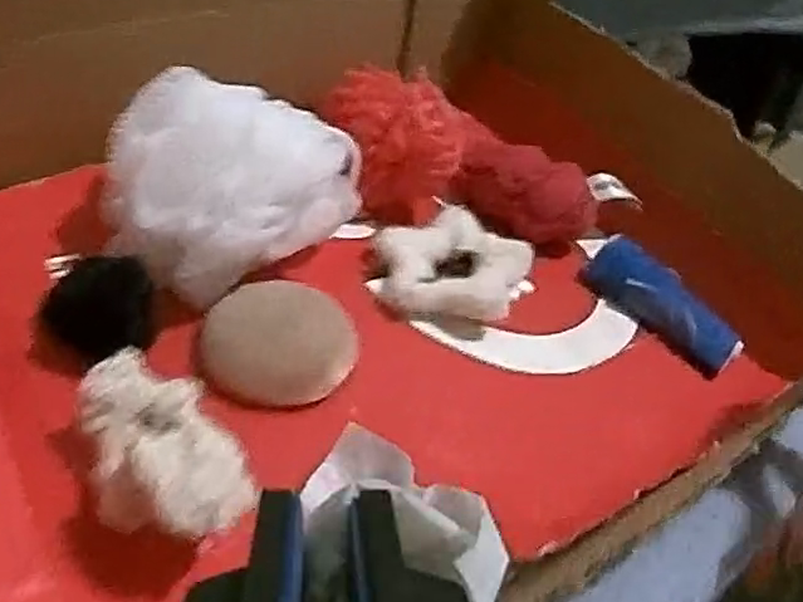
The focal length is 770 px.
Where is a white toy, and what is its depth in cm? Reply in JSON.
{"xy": [170, 469], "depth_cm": 17.8}
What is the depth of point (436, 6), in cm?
38.4
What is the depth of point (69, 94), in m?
0.312
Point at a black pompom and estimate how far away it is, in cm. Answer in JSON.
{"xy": [101, 304], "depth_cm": 24.3}
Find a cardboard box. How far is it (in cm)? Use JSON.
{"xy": [9, 15], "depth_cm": 27.2}
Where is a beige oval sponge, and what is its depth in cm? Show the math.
Pixel: (274, 344)
Edges: (199, 344), (357, 344)
Apparent span = 357 − 199 = 158 px
True span ≈ 5.5 cm
Distance = focal length × true span / apparent span = 770 × 5.5 / 158 = 26.8 cm
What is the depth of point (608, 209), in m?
0.368
